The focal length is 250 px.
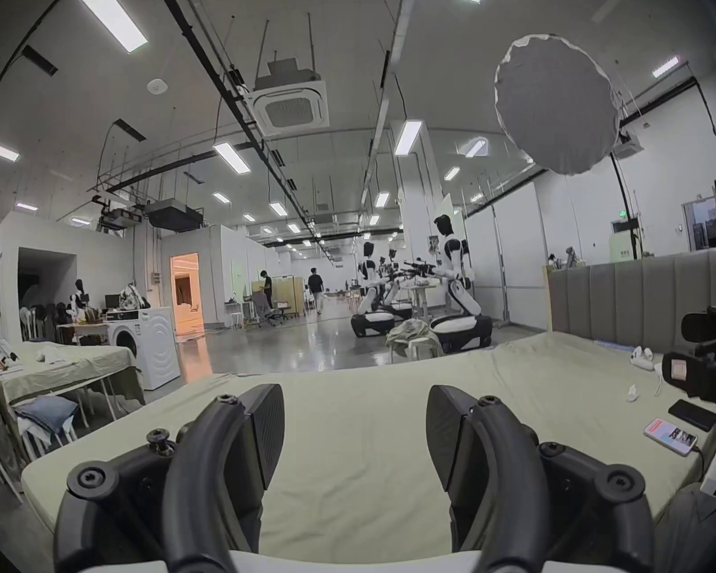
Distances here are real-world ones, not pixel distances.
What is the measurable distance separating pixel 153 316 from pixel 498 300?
4.551m

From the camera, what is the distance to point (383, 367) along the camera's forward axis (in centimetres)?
118.0

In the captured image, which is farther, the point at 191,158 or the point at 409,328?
the point at 191,158

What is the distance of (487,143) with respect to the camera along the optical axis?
22.476 ft

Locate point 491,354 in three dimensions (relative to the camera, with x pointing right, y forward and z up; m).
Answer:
(0.634, 1.077, -0.327)

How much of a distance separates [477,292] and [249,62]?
6.086 m

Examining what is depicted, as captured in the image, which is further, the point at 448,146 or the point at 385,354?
the point at 448,146

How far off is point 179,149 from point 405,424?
774.9 cm

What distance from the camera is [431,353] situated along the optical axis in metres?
1.714

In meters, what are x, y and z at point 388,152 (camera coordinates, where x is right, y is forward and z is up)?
(0.918, 6.942, 4.011)

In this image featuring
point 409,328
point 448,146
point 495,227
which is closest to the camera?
point 409,328

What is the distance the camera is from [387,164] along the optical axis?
7.310 metres

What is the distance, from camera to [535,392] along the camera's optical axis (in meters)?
0.620

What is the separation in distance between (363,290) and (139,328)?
353.7 centimetres

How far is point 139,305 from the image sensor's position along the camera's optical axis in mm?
2026

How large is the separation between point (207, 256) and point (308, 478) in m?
7.772

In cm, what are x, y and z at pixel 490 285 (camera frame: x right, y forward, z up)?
(213.6, 375.4, 0.2)

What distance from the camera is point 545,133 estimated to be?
1.039m

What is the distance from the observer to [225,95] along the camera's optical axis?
246.1 cm

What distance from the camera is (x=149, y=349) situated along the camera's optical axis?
1940mm

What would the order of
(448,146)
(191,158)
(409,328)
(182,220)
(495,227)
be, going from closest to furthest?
(409,328), (495,227), (191,158), (182,220), (448,146)

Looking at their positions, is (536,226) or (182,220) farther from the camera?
(182,220)

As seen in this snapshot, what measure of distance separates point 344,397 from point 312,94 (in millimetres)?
3302
